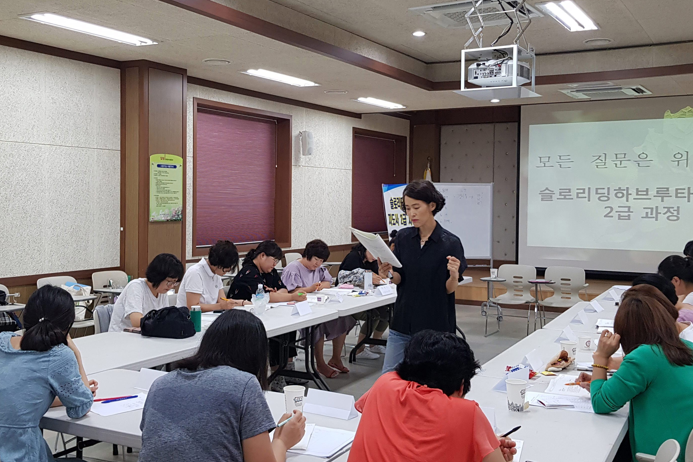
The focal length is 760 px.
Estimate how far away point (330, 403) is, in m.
2.963
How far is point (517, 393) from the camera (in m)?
3.026
